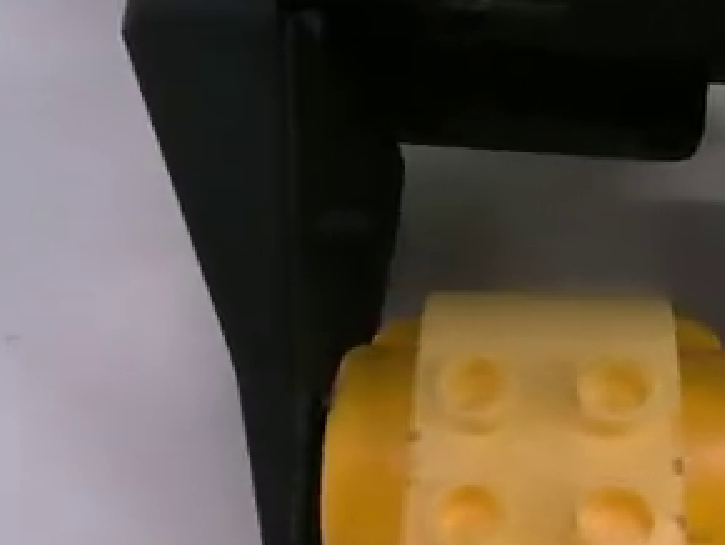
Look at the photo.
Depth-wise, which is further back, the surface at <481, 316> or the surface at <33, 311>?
the surface at <33, 311>
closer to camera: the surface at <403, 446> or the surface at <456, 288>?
the surface at <403, 446>
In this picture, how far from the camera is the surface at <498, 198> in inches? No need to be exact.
~7 inches
